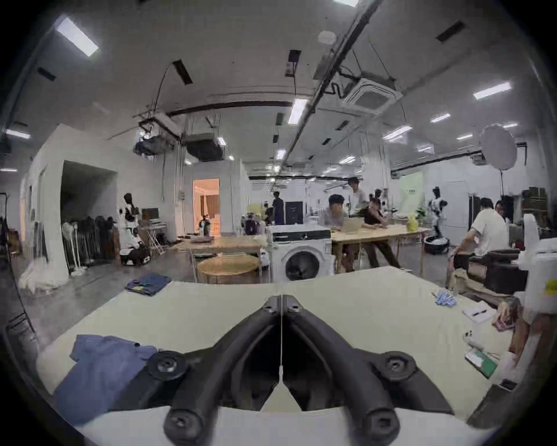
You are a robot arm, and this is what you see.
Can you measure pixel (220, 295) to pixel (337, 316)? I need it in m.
0.64m
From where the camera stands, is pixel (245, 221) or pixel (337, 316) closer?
pixel (337, 316)
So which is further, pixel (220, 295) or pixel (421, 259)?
pixel (421, 259)
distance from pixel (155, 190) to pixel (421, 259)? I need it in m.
7.52m
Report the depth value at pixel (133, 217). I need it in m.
2.67m
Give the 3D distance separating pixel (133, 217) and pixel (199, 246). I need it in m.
2.69m
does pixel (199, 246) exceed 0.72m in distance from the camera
yep
